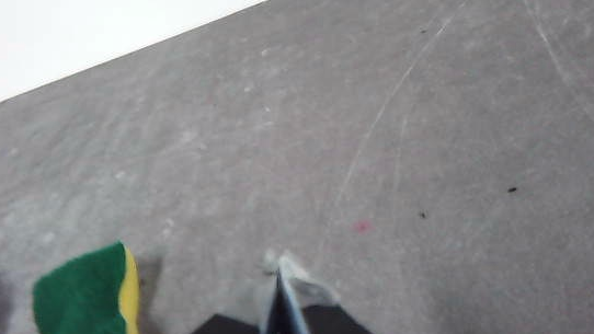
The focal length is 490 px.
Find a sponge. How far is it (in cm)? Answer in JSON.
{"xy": [87, 300], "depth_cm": 29.9}
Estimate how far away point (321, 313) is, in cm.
9.6
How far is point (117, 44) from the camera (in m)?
0.80
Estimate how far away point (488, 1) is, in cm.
48.8
